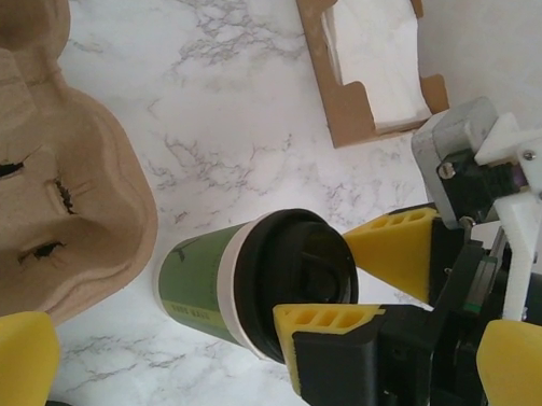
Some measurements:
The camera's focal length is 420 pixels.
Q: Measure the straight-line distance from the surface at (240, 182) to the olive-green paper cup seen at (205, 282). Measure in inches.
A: 5.9 inches
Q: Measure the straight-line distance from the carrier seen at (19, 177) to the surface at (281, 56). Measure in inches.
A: 11.7 inches
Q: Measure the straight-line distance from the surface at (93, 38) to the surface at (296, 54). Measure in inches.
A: 8.9 inches
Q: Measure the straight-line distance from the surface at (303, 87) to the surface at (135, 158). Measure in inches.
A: 11.0 inches
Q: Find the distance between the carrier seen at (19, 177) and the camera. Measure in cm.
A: 21.6 centimeters
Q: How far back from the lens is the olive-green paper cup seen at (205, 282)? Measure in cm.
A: 24.3 centimeters
